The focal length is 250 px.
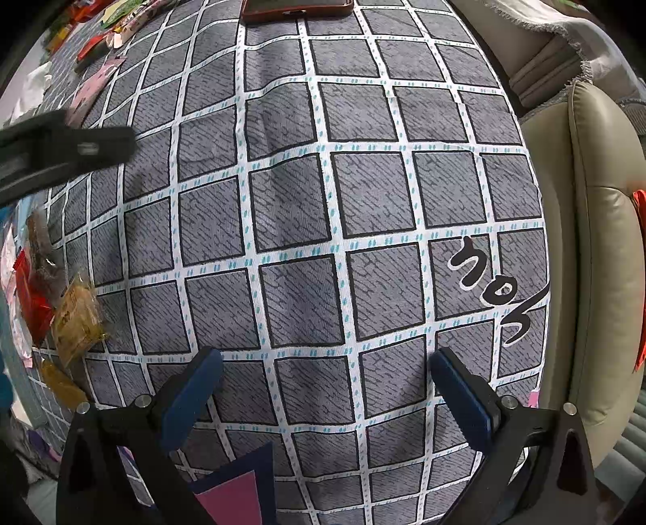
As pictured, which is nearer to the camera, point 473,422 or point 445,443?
point 473,422

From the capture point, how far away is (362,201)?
0.364 ft

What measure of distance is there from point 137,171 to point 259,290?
10.8 cm

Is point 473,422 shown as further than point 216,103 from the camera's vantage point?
No

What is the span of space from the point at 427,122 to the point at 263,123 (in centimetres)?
8.7

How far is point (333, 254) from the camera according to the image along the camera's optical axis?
0.371 ft

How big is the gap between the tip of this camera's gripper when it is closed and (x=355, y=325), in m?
0.023

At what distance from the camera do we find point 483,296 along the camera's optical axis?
115 millimetres

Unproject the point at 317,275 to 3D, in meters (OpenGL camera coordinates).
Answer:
(-0.004, 0.000, -0.114)

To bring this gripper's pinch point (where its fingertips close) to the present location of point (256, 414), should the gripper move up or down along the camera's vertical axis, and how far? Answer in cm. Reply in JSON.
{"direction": "down", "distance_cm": 4.0}

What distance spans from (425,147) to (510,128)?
72 mm

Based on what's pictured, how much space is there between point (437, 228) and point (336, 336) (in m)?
0.072

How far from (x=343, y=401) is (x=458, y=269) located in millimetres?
90

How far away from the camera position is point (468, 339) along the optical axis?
117 millimetres

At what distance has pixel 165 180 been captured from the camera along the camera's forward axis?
0.110 meters

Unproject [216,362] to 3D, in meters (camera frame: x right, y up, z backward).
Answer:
(-0.051, -0.041, -0.104)

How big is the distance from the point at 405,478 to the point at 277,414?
0.104m

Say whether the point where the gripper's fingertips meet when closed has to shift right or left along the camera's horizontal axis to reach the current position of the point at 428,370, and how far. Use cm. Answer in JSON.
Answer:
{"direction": "right", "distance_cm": 5.4}

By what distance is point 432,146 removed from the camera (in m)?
0.109

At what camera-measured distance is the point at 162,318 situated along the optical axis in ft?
0.379

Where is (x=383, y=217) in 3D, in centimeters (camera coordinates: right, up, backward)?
(2.7, 2.7, -11.2)

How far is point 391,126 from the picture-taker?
0.354 feet

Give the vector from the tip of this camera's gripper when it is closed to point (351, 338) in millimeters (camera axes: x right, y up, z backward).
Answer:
(11, 7, 13)

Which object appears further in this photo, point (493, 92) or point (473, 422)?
point (493, 92)

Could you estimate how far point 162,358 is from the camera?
0.384ft
